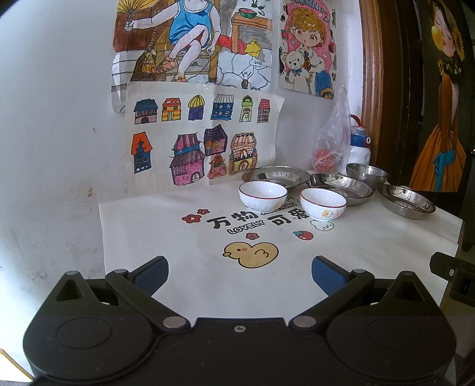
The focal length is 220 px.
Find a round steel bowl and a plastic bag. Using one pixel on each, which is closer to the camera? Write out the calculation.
Round steel bowl: pixel (286, 176), depth ~ 53.2 cm
Plastic bag: pixel (330, 156), depth ~ 60.5 cm
Compare the depths: 53.2 < 60.5
Answer: round steel bowl
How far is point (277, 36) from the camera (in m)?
0.447
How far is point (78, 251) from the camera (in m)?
0.388
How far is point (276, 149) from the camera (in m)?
0.584
